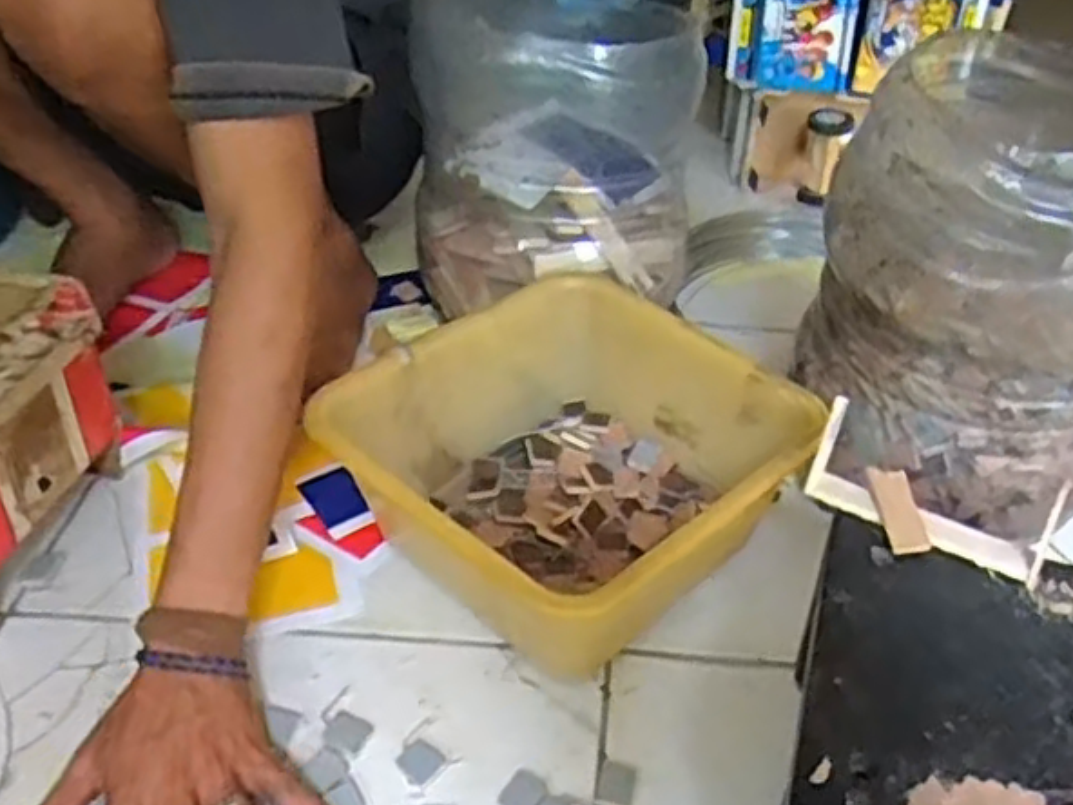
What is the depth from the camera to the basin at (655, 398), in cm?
75.9
